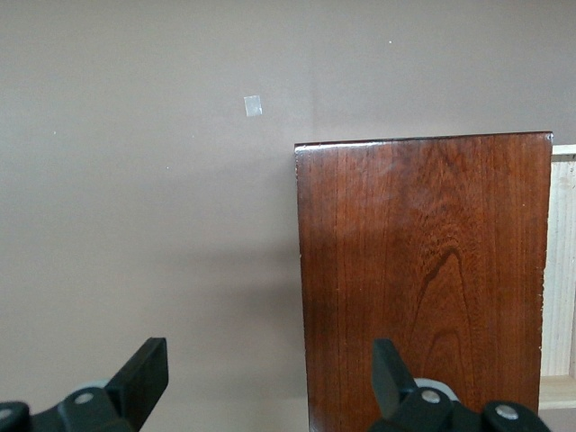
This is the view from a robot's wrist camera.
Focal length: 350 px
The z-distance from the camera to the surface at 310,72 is 0.530 metres.
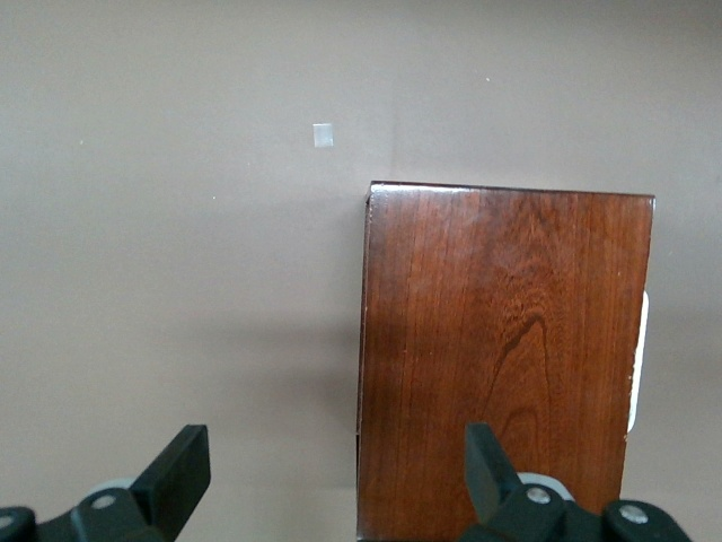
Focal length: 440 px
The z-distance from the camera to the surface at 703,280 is 0.613 metres.
